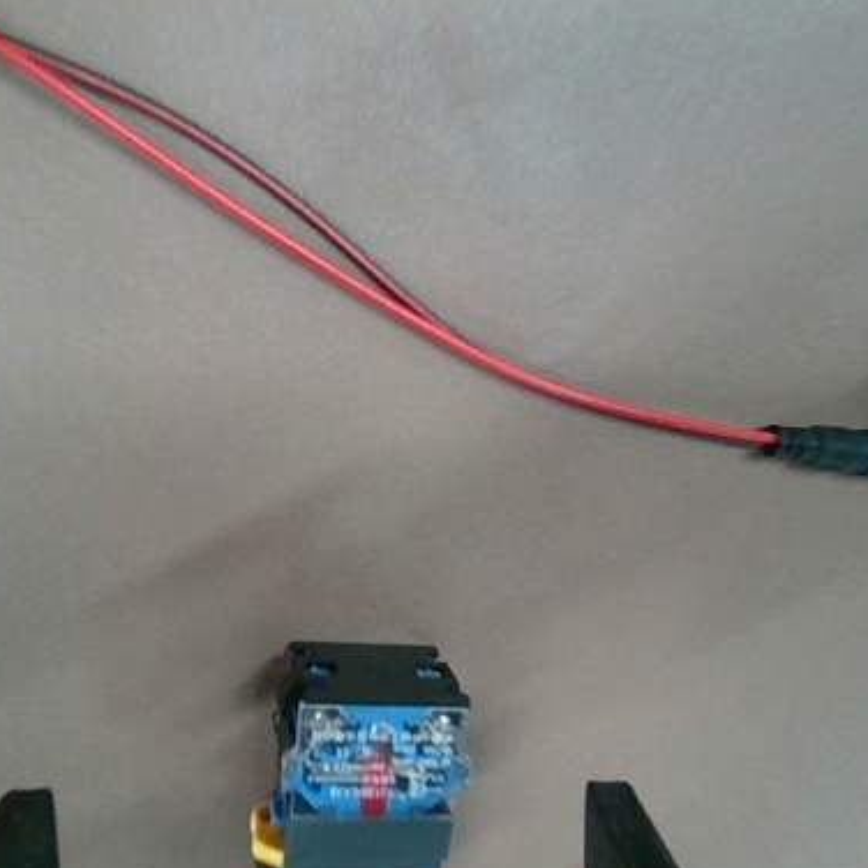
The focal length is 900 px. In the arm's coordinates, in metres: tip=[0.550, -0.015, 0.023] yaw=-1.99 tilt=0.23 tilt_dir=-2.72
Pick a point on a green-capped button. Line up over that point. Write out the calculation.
Green-capped button: pixel (365, 792)
Where the gripper would land: (323, 785)
Error right in the picture ≈ 0.008 m
Error up in the picture ≈ -0.002 m
Picture right, in the arm's axes = (cos(yaw), sin(yaw)) = (cos(-1.99), sin(-1.99)) = (-0.407, -0.913)
Picture up, in the arm's axes = (-sin(yaw), cos(yaw)) = (0.913, -0.407)
Move = error right · picture right + error up · picture up = 0.008 · (-0.407, -0.913) + (-0.002) · (0.913, -0.407) = (-0.005, -0.006) m
New position = tip + move = (0.550, -0.015) + (-0.005, -0.006) = (0.545, -0.021) m
Distance to move = √((-0.005)² + (-0.006)²) = 0.008 m
Lined up before the move (within 0.02 m)? 0.008 < 0.02, so yes
